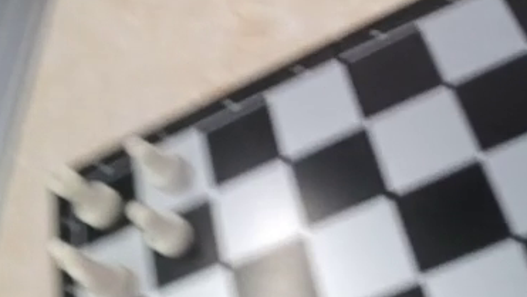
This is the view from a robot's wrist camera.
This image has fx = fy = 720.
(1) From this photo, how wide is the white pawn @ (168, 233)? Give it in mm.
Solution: About 15 mm.
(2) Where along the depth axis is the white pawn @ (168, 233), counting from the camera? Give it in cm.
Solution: Around 26.4 cm.
